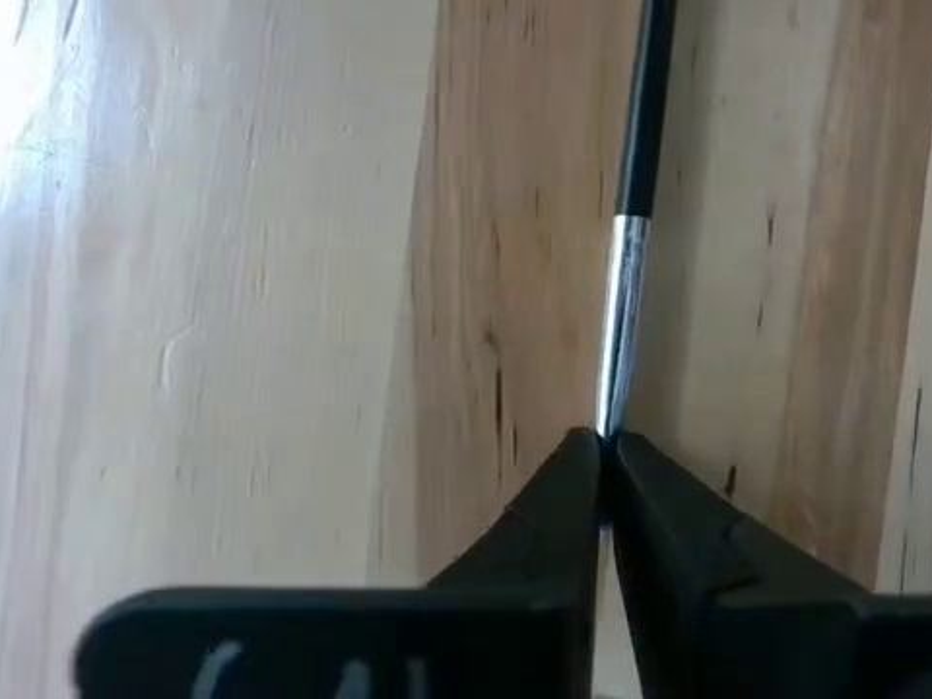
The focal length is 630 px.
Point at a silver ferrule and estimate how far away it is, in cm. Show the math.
Position in the image: (626, 259)
Opposite edges: (607, 439), (632, 215)
Apparent span = sqrt((632 - 607)^2 + (439 - 215)^2) = 225 px
Physical span: about 3.1 cm
Depth = focal length * physical span / apparent span = 630 * 3.1 / 225 = 8.7 cm
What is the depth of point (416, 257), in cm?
8.9
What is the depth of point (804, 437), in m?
0.083
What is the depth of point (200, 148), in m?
0.093
